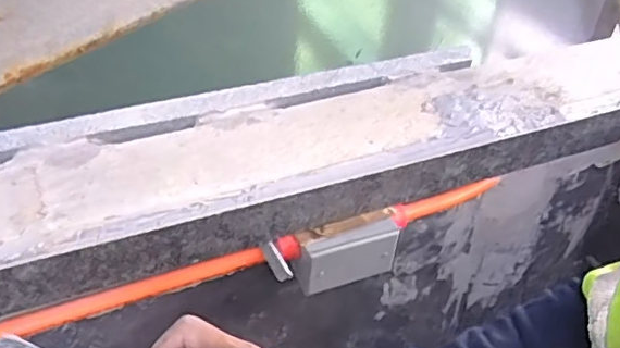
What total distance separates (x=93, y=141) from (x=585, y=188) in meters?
0.744

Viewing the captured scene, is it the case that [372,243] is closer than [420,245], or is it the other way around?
[372,243]

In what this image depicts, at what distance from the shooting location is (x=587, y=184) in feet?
3.252

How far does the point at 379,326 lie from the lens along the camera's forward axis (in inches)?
39.68

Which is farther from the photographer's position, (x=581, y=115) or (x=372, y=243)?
(x=581, y=115)

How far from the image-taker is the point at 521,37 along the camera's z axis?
102.22 inches

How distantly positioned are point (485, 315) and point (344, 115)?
0.542 m

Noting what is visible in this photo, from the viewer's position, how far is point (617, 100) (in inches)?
34.80

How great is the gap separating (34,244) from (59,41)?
50.9 centimetres

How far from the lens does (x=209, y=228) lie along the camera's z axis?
64.5cm

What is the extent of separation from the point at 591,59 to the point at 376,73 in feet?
1.173

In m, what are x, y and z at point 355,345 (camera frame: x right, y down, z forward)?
(0.074, 0.281, 1.018)

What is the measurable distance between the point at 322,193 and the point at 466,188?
0.224 metres

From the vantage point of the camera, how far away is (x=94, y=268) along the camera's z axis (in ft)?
2.015

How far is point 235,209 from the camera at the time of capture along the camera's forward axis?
64.6 cm

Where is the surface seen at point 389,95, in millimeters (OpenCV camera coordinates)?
(112, -111, 871)

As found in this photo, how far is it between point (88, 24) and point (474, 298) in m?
0.999

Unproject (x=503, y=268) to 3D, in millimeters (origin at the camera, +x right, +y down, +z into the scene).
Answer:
(326, 159, 1049)

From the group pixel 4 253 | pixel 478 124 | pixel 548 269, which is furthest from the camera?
pixel 548 269

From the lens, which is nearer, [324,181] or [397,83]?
[324,181]

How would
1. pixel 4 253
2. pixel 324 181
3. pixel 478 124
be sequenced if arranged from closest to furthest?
pixel 4 253 → pixel 324 181 → pixel 478 124

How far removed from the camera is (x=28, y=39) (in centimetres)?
15.4

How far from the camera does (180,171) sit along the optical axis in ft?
2.367
